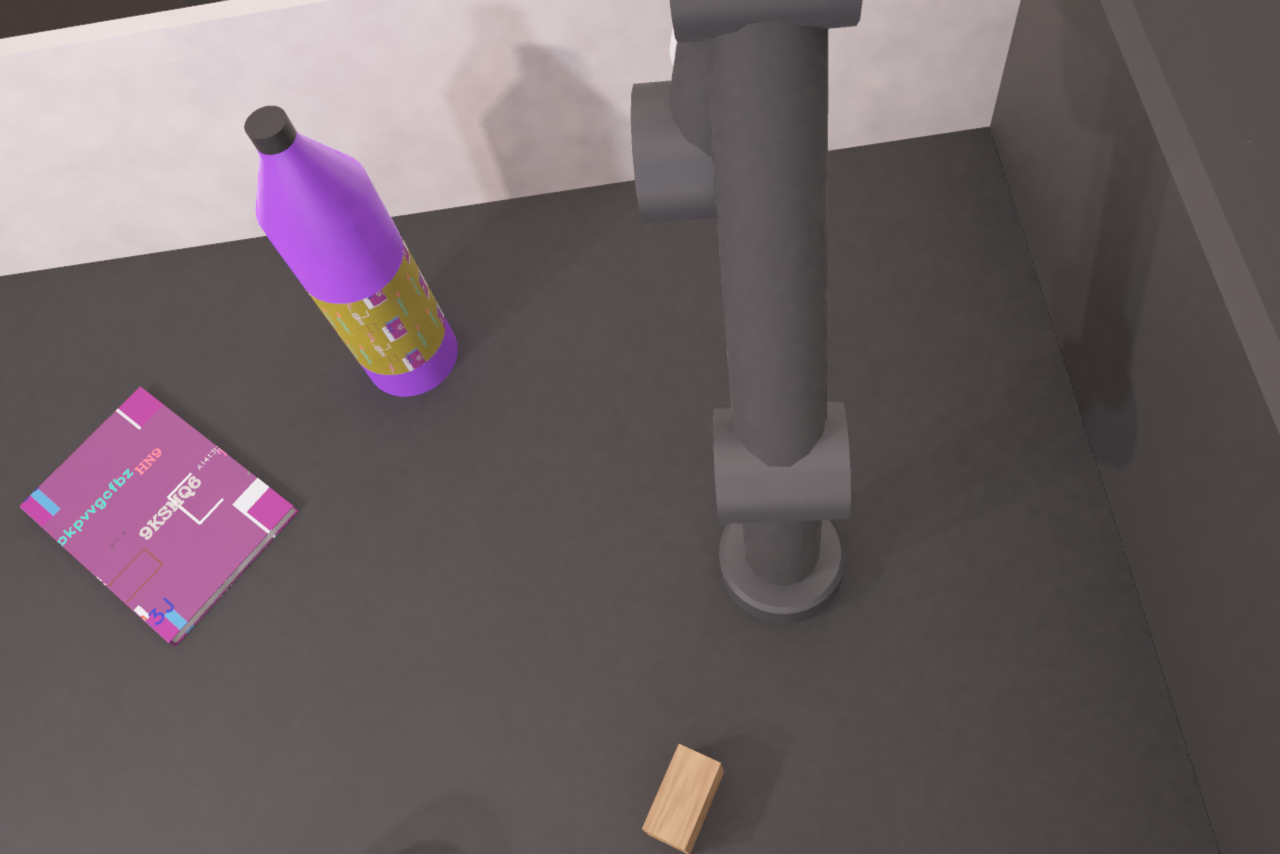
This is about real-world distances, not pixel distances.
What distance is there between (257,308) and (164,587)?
0.958ft

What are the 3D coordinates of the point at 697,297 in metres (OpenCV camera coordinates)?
(0.054, -0.121, 0.968)

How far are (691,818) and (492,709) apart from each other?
0.611 feet

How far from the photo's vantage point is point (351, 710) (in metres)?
0.832

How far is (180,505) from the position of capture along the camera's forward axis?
3.030ft

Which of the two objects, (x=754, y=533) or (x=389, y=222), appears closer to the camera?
(x=754, y=533)

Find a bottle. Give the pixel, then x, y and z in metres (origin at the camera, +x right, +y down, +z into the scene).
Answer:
[349, 256], at (-0.218, -0.128, 0.778)

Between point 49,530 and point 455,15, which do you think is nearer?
point 455,15

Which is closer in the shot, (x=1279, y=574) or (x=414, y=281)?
(x=1279, y=574)

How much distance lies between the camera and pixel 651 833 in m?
0.722

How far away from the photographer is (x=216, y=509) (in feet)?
3.008

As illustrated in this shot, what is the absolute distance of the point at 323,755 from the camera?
2.685ft

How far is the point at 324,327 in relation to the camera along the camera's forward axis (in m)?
1.007

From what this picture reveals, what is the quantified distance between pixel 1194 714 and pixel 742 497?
36.9 cm

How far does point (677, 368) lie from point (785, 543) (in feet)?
0.879

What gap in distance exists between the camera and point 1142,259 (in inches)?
27.86

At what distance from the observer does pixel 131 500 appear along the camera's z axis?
3.058 feet

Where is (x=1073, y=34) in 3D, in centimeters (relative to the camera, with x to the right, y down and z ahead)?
(32.4, -29.4, 77.5)
